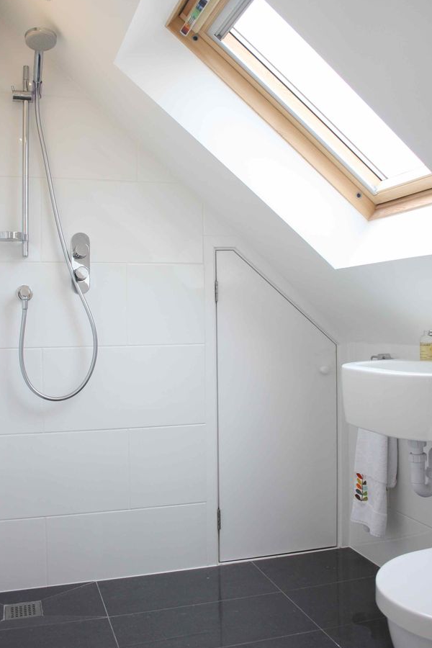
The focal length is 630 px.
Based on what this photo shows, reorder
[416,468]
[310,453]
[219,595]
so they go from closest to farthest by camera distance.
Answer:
[416,468] < [219,595] < [310,453]

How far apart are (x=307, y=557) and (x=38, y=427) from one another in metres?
1.30

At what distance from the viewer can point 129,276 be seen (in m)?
2.62

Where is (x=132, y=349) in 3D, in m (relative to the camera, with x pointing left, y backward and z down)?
(0.35, -2.63, 0.11)

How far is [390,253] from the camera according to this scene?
2.05 metres

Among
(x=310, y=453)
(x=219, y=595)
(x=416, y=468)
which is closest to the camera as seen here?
(x=416, y=468)

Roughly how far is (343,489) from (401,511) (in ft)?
1.40

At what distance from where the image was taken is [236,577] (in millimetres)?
2616

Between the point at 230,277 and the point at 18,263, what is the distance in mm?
890

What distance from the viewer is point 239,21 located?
208 cm

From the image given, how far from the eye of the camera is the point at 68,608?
7.70 feet

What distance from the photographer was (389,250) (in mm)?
2071

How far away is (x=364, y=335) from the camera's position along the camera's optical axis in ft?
8.79

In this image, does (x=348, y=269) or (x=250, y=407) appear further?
(x=250, y=407)

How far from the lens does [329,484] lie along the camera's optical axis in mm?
2909

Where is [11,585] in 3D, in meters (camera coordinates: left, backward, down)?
(0.80, -2.49, 1.02)

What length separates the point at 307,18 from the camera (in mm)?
1393

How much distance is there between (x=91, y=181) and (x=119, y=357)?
735 millimetres

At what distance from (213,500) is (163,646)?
2.41 ft

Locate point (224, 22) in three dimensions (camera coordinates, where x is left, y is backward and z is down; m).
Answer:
(-0.03, -2.04, -0.98)

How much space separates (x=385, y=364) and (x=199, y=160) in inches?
39.8

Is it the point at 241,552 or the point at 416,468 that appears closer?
the point at 416,468

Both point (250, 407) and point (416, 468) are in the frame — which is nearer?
point (416, 468)
